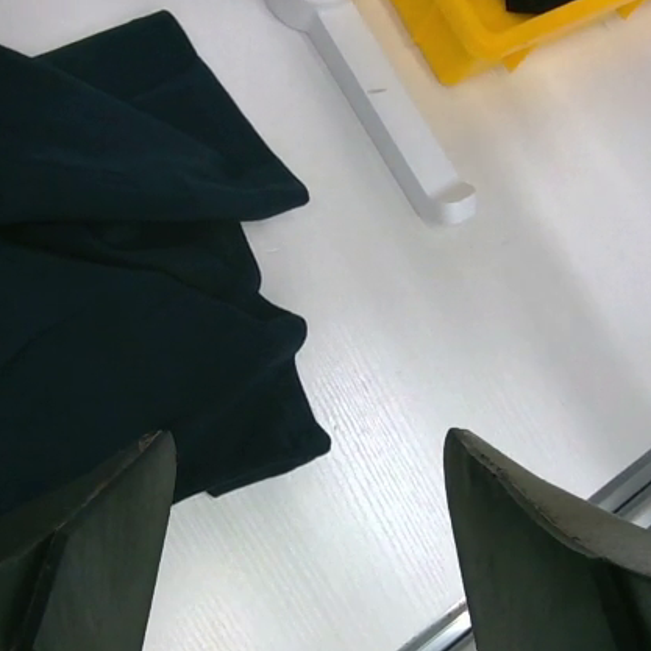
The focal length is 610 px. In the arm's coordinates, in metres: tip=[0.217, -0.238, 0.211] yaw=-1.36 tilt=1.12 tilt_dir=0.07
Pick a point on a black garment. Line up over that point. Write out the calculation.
Black garment: at (30, 280)
Where the gripper would land: (215, 480)
Offset right in the image ≈ -0.093 m
Offset up in the image ≈ 0.090 m
Image right, in the arm's axes = (cos(yaw), sin(yaw)) = (cos(-1.36), sin(-1.36)) = (0.209, -0.978)
Image up, in the arm's axes = (-sin(yaw), cos(yaw)) = (0.978, 0.209)
Move = offset right × image right + offset up × image up = -0.093 × (0.209, -0.978) + 0.090 × (0.978, 0.209) = (0.069, 0.110) m
New position = tip + move = (0.217, -0.238) + (0.069, 0.110) = (0.286, -0.128) m
Distance to move = √(0.069² + 0.110²) = 0.130 m
Already lined up (within 0.02 m)? 0.130 ≥ 0.02, so no
